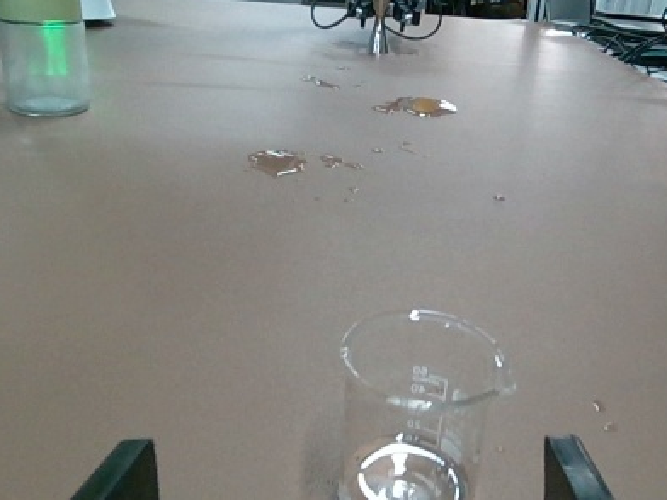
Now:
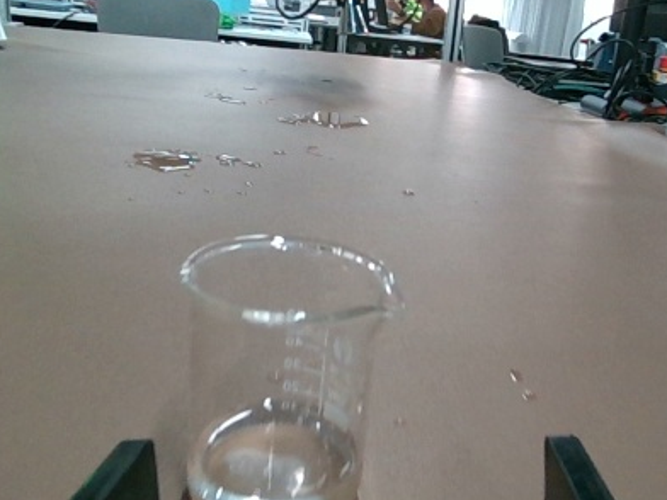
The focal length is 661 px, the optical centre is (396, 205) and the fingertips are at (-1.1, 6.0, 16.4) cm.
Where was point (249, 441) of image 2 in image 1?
[384, 471]
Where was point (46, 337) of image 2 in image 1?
[205, 355]
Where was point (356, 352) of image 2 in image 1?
[472, 412]
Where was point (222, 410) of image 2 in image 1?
[364, 443]
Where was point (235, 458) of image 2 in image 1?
[375, 485]
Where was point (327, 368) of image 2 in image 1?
[445, 414]
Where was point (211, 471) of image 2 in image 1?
[357, 495]
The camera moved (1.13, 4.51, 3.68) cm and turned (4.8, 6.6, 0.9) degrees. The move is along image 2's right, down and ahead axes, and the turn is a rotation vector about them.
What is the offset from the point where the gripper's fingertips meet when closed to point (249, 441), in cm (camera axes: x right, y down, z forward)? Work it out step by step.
Same point in image 1: (384, 471)
Lens distortion: small
With the camera's turn undone = (384, 471) rotated by (-4.8, -6.6, -0.9) degrees = (310, 541)
Parallax in y = 541 − 441 = 100 px
Pixels from centre = 541 − 205 = 336 px
Depth = (focal length × move down − pixels from centre × move ahead) ÷ parallax = (661 × 4.51 − 336 × 3.68) ÷ 100 = (2981.11 − 1236.48) ÷ 100 = 1744.63 ÷ 100 = 17.4 cm
Right of the camera = (x − centre x) × depth ÷ focal length = (249 − 396) × 17.4 ÷ 661 = -3.9 cm
Down from the camera = (y − centre y) × depth ÷ focal length = (441 − 205) × 17.4 ÷ 661 = 6.2 cm
From the fingertips = (right, down, depth) − fingertips = (-3.9, 6.2, 17.4) − (-1.1, 6.0, 16.4) = (-2.8, 0.2, 1.0) cm
Between the fingers? maybe
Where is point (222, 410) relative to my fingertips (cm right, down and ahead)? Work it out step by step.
Same point in image 1: (364, 443)
Lens distortion: small
With the camera's turn undone = (364, 443) rotated by (-4.8, -6.6, -0.9) degrees = (289, 512)
Parallax in y = 512 − 410 = 102 px
Pixels from centre = 512 − 205 = 307 px
Depth = (focal length × move down − pixels from centre × move ahead) ÷ parallax = (661 × 4.51 − 307 × 3.68) ÷ 102 = (2981.11 − 1129.76) ÷ 102 = 1851.35 ÷ 102 = 18.2 cm
Right of the camera = (x − centre x) × depth ÷ focal length = (222 − 396) × 18.2 ÷ 661 = -4.8 cm
Down from the camera = (y − centre y) × depth ÷ focal length = (410 − 205) × 18.2 ÷ 661 = 5.6 cm
From the fingertips = (right, down, depth) − fingertips = (-4.8, 5.6, 18.2) − (-1.1, 6.0, 16.4) = (-3.7, -0.4, 1.8) cm
Between the fingers? no
